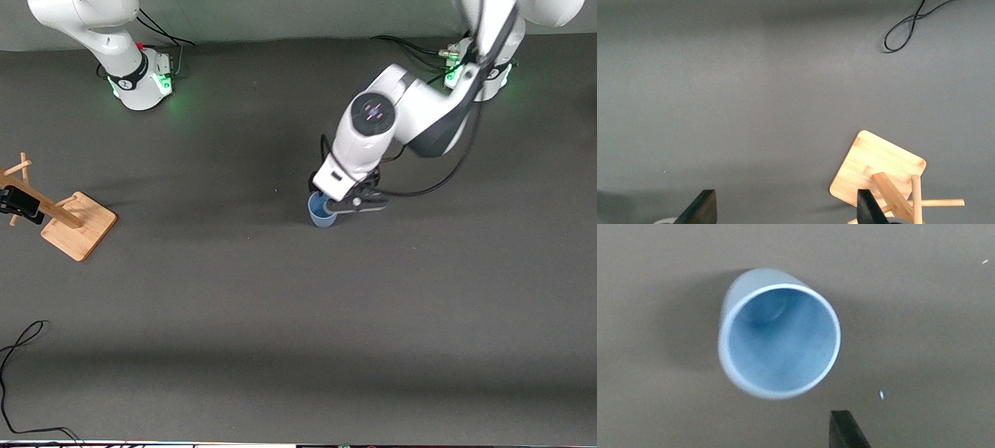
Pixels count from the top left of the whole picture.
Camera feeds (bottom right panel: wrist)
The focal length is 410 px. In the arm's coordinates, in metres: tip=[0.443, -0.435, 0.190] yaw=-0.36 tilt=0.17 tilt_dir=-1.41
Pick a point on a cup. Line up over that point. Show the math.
Cup: at (777, 338)
Where the gripper would land: (708, 306)
Error right in the image ≈ 0.057 m
Error up in the image ≈ -0.023 m
Image right, in the arm's axes = (cos(yaw), sin(yaw)) = (cos(-0.36), sin(-0.36)) = (0.936, -0.352)
Image up, in the arm's axes = (-sin(yaw), cos(yaw)) = (0.352, 0.936)
Move = error right × image right + error up × image up = 0.057 × (0.936, -0.352) + (-0.023) × (0.352, 0.936) = (0.045, -0.042) m
Goal = tip + move = (0.443, -0.435) + (0.045, -0.042) = (0.488, -0.477) m
Distance to move = √(0.045² + (-0.042)²) = 0.062 m
Already lined up (within 0.02 m)? 0.062 ≥ 0.02, so no
